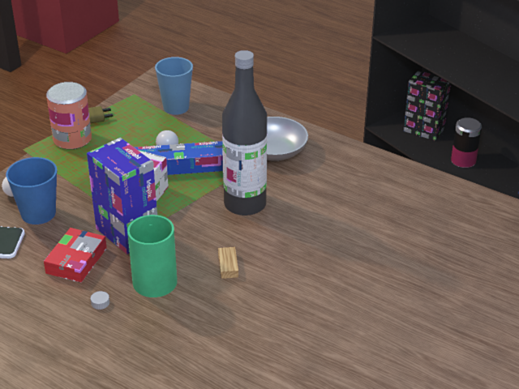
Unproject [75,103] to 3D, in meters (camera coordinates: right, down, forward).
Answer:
(-0.340, -0.169, 1.885)

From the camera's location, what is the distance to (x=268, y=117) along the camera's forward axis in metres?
1.972

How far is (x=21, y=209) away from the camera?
5.746 ft

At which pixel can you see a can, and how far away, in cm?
[69, 115], 189.4 cm

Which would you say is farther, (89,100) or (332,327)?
(89,100)

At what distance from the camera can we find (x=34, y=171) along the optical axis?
70.08 inches

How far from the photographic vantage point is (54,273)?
1660mm

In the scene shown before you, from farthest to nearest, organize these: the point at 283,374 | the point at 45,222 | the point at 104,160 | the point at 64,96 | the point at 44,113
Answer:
the point at 44,113, the point at 64,96, the point at 45,222, the point at 104,160, the point at 283,374

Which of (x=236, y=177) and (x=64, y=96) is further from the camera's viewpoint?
(x=64, y=96)

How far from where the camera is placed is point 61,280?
1.656 m

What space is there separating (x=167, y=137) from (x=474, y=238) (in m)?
0.595

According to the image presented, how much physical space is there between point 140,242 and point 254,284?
20.8 cm

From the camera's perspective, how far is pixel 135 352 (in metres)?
1.532

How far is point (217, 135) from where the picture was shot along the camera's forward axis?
1985 mm

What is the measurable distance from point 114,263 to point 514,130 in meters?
1.387

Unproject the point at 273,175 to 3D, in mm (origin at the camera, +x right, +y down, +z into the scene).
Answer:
(26, -35, 1884)

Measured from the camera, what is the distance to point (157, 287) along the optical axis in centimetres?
161.4

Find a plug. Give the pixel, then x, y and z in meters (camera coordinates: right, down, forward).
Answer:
[98,114], at (-0.317, -0.157, 2.007)

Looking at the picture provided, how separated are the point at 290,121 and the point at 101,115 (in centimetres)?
37.4
